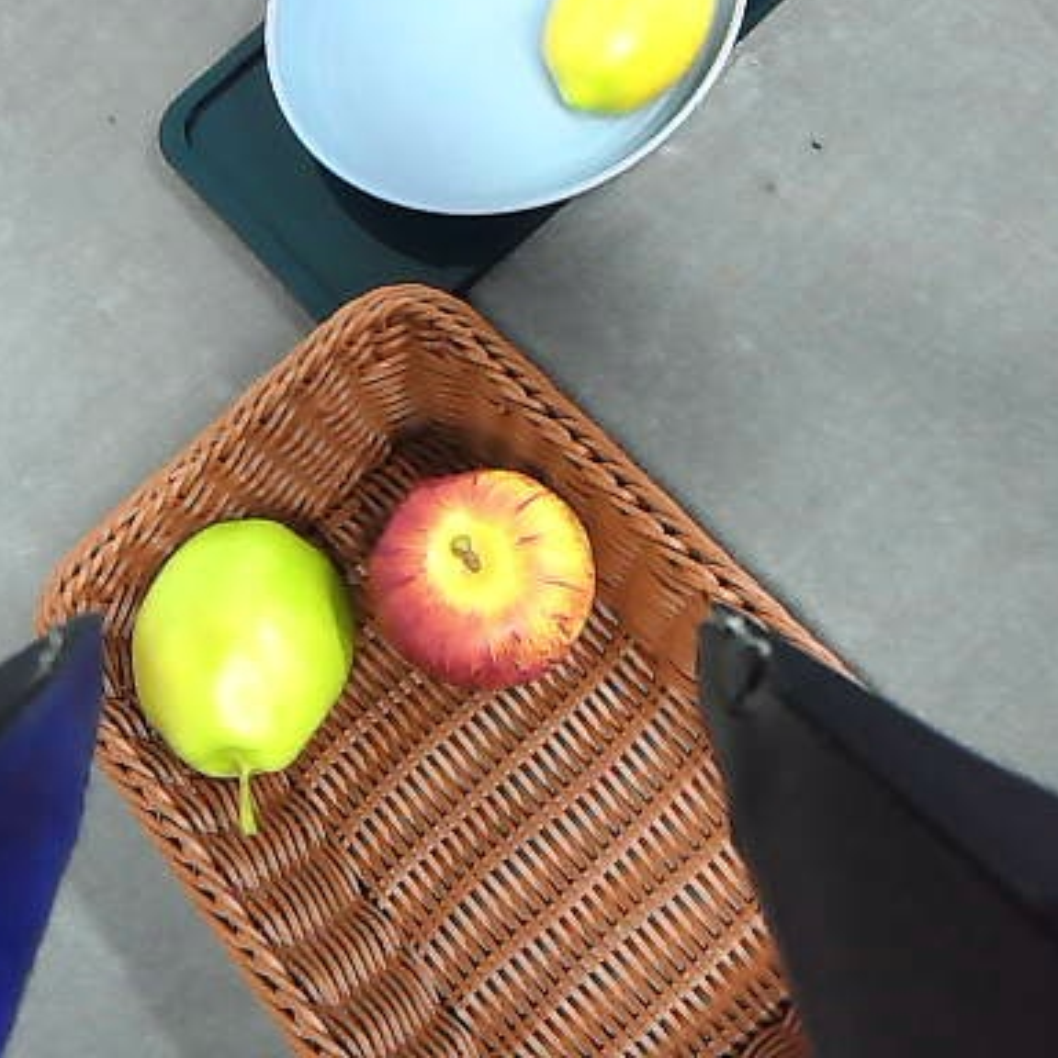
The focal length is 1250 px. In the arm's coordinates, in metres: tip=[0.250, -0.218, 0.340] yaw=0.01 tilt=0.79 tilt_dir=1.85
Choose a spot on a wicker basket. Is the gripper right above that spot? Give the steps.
Wicker basket: pixel (604, 894)
Spot straight below the gripper: (658, 833)
Gap right in the picture ≈ -0.019 m
Gap up in the picture ≈ -0.019 m
Picture right, in the arm's axes = (cos(yaw), sin(yaw)) = (cos(0.01), sin(0.01)) = (1.000, 0.010)
Picture up, in the arm's axes = (-sin(yaw), cos(yaw)) = (-0.010, 1.000)
Move = gap right * picture right + gap up * picture up = -0.019 * (1.000, 0.010) + (-0.019) * (-0.010, 1.000) = (-0.019, -0.019) m
Goal = tip + move = (0.250, -0.218) + (-0.019, -0.019) = (0.231, -0.237) m
Length of the move = sqrt((-0.019)^2 + (-0.019)^2) = 0.027 m
Lined up (within 0.02 m)? 0.027 >= 0.02, so no
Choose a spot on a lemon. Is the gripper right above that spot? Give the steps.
Lemon: pixel (632, 17)
Spot straight below the gripper: (658, 833)
Gap right in the picture ≈ 0.020 m, ignoring height (the point only appears left of the landing spot because of the viewpoint)
Gap up in the picture ≈ 0.297 m
Picture right, in the arm's axes = (cos(yaw), sin(yaw)) = (cos(0.01), sin(0.01)) = (1.000, 0.010)
Picture up, in the arm's axes = (-sin(yaw), cos(yaw)) = (-0.010, 1.000)
Move = gap right * picture right + gap up * picture up = 0.020 * (1.000, 0.010) + 0.297 * (-0.010, 1.000) = (0.017, 0.297) m
Goal = tip + move = (0.250, -0.218) + (0.017, 0.297) = (0.267, 0.079) m
Length of the move = sqrt(0.017^2 + 0.297^2) = 0.297 m
Lined up (within 0.02 m)? 0.297 >= 0.02, so no
